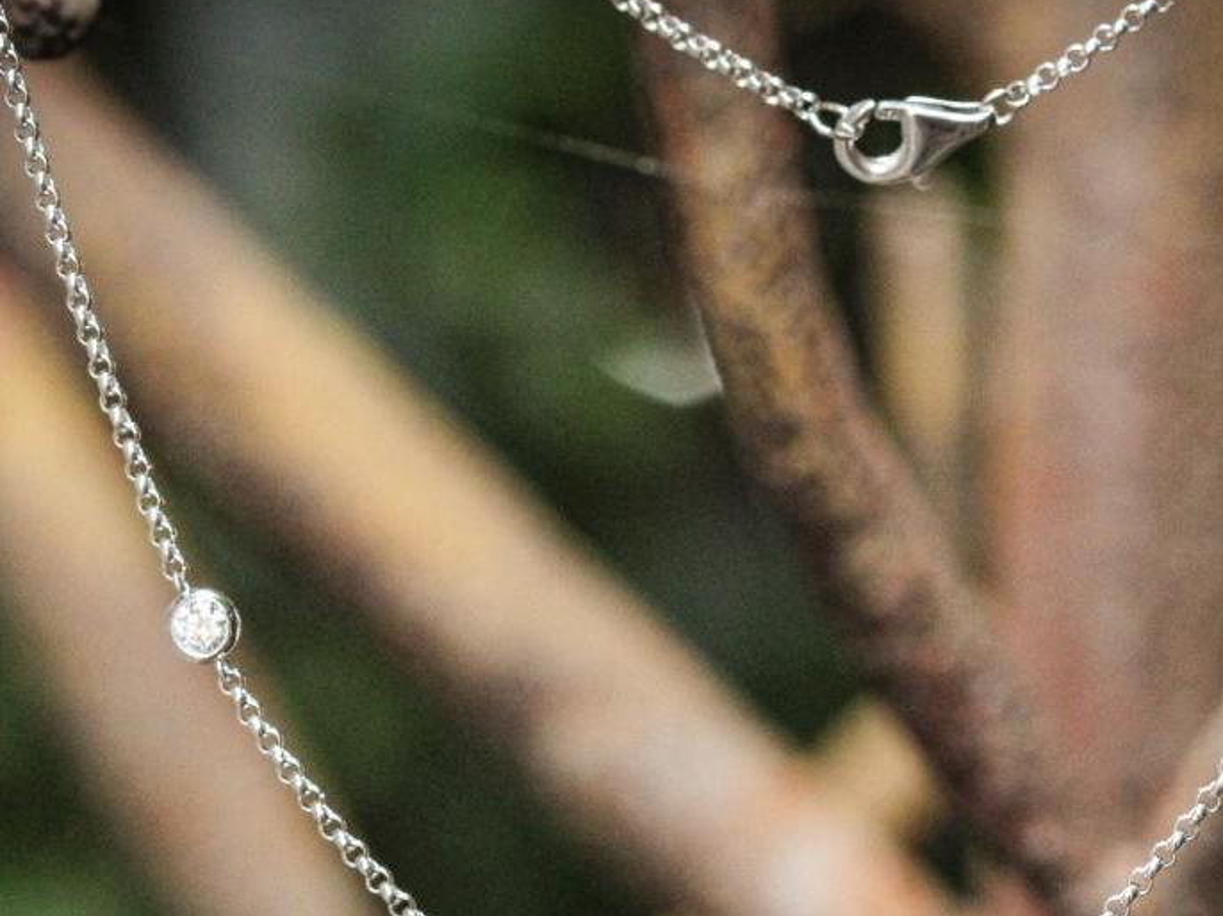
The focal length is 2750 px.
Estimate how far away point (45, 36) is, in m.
0.185
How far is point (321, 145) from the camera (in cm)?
20.6
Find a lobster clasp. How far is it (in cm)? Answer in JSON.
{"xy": [915, 136], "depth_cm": 17.5}
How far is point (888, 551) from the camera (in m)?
0.186
